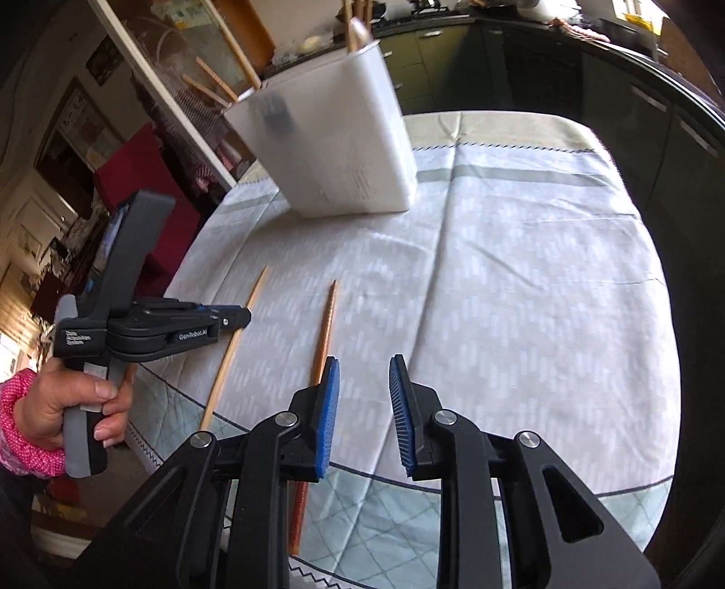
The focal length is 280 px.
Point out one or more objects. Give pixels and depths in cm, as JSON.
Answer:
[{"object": "dark chopstick", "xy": [323, 331], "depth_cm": 21.9}]

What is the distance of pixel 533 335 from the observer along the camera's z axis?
0.519 feet

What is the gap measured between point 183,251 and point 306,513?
1201 mm

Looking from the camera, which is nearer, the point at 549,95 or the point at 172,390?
the point at 172,390

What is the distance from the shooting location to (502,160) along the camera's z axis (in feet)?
0.815

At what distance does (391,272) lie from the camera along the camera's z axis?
0.737 ft

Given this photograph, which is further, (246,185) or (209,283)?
(246,185)

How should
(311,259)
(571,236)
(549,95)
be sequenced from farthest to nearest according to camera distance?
(549,95)
(311,259)
(571,236)

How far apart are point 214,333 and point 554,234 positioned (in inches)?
10.86

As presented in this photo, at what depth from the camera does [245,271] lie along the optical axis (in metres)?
0.297

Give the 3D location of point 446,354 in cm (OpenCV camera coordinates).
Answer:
(5.7, 3.6, 17.5)

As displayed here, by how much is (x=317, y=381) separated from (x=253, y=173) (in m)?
0.416

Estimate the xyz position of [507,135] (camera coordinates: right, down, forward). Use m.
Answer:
(0.185, -0.205, 0.269)

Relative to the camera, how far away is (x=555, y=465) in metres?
0.051

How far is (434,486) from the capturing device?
134 mm

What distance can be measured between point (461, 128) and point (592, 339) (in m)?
0.303

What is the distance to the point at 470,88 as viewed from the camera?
4.006 feet

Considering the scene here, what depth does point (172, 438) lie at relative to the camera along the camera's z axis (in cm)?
21.7
